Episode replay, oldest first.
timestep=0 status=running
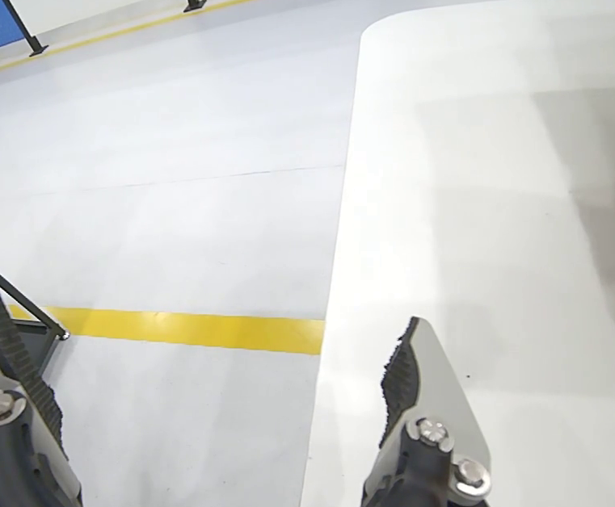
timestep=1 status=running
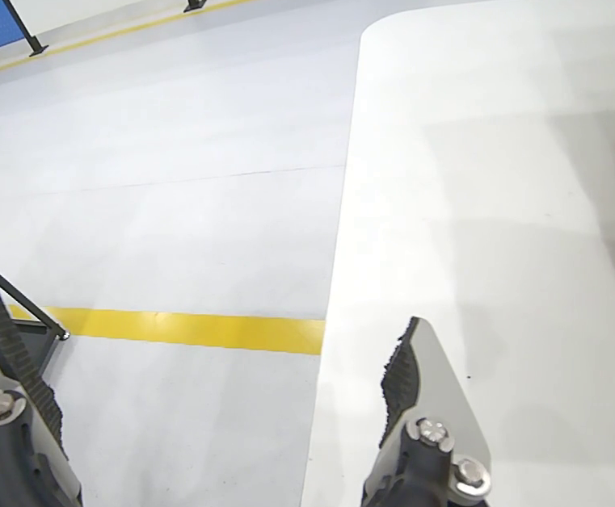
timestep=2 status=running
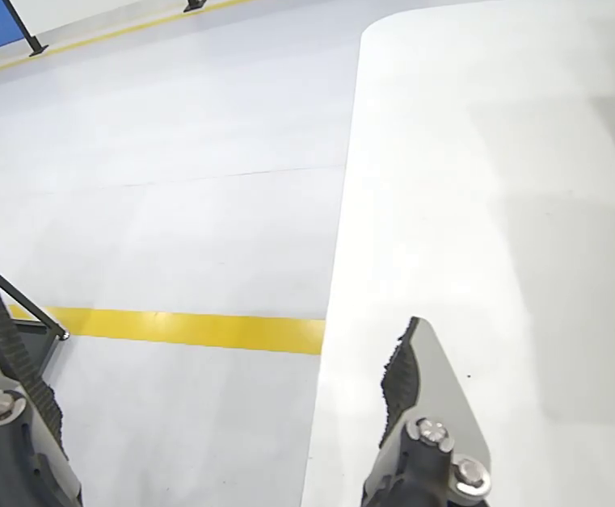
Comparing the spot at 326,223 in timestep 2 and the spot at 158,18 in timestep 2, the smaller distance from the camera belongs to the spot at 326,223 in timestep 2.
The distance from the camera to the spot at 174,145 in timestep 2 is 5 feet.
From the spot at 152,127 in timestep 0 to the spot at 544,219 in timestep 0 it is 6 feet.
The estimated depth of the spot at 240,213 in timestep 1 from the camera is 4 feet.
